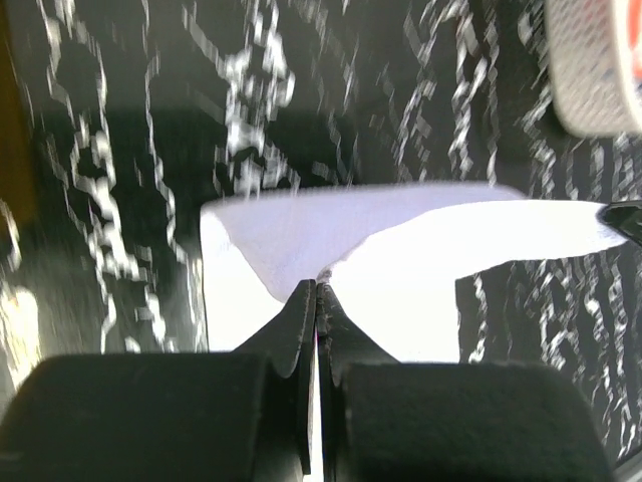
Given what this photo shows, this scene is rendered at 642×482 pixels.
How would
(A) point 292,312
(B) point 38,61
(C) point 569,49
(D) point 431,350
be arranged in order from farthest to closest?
(C) point 569,49 > (D) point 431,350 > (B) point 38,61 > (A) point 292,312

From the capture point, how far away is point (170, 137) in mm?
264

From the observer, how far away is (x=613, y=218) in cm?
24.3

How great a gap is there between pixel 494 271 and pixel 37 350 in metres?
0.398

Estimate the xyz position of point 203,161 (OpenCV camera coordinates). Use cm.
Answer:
(-8.4, -5.9, 27.4)

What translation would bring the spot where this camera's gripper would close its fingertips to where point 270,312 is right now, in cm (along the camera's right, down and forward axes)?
(-3.8, 3.3, 15.0)

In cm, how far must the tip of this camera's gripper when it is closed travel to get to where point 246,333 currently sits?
16.1

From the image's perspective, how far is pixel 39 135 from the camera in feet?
0.758

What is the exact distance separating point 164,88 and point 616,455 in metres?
0.712

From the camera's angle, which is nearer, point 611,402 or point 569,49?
point 569,49

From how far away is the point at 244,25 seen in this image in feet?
0.928

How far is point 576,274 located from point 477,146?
0.225m

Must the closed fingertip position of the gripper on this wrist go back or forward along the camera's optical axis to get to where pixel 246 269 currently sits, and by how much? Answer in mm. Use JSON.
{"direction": "forward", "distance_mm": 141}

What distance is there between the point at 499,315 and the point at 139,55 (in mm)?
404

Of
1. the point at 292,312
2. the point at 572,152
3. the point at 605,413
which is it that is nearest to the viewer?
the point at 292,312

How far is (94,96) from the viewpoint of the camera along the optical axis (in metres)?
0.243

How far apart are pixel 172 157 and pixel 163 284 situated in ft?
0.285

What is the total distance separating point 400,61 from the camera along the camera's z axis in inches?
13.64

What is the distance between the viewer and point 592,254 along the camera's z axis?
0.493m

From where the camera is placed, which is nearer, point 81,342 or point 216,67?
point 81,342

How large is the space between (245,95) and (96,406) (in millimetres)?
285

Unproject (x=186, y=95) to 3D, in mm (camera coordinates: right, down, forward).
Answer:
(-94, -102, 267)

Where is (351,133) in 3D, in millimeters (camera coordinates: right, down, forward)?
(24, -93, 327)

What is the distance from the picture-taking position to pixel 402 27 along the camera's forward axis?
1.135 feet

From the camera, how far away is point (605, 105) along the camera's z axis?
38.5cm

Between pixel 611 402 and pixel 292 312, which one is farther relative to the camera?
pixel 611 402

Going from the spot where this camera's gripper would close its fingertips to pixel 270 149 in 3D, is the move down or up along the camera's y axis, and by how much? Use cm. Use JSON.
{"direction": "up", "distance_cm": 9.2}
